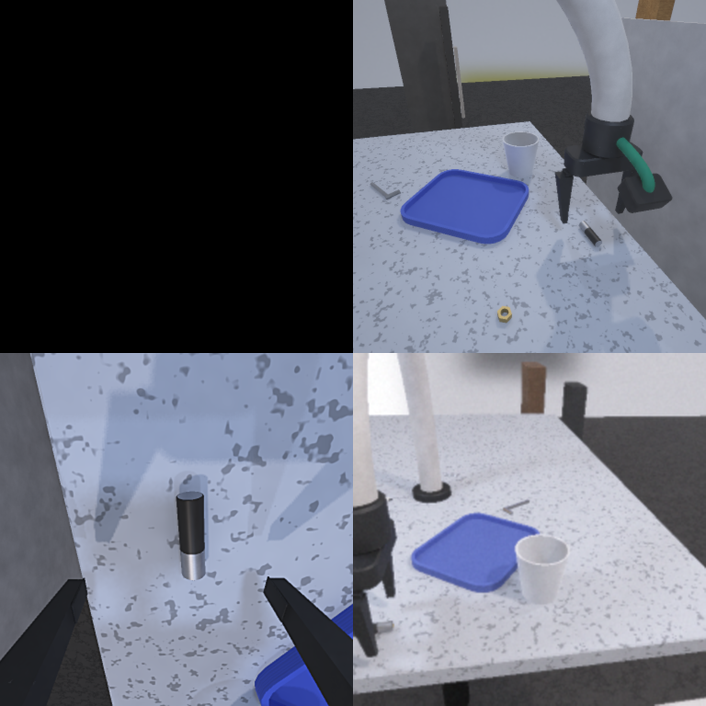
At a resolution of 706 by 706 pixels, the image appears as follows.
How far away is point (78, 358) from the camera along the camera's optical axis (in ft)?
0.31

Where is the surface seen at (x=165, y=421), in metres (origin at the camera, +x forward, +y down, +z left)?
(0.110, -0.052, 0.005)

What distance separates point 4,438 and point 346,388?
1.826ft

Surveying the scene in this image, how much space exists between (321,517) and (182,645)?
132mm

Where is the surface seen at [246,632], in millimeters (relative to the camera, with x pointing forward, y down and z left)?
(181, 78, -53)

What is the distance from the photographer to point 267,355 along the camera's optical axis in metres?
0.10

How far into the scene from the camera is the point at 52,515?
64.5cm

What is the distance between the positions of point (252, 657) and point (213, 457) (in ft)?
0.55

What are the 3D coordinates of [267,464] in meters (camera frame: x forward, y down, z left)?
(0.124, -0.034, -0.046)

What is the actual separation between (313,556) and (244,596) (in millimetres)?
50

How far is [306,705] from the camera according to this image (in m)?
0.23

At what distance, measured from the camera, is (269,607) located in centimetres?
17.1

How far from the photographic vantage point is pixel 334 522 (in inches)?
5.64

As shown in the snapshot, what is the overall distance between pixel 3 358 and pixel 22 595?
0.50m

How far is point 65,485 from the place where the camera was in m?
0.12

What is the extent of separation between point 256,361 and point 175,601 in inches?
5.54

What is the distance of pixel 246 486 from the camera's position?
0.421ft

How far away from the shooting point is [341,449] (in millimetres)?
124
